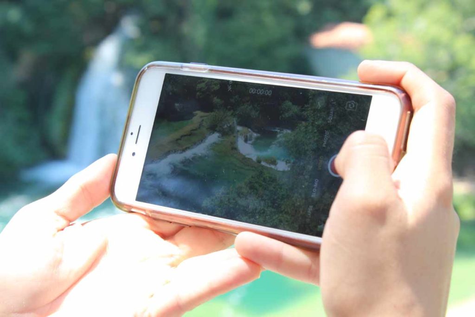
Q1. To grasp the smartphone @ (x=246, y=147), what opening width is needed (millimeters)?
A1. Roughly 73 millimeters.

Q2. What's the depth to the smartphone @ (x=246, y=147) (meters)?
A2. Roughly 0.30 meters.

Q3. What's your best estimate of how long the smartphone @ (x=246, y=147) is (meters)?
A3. Roughly 0.13 meters.

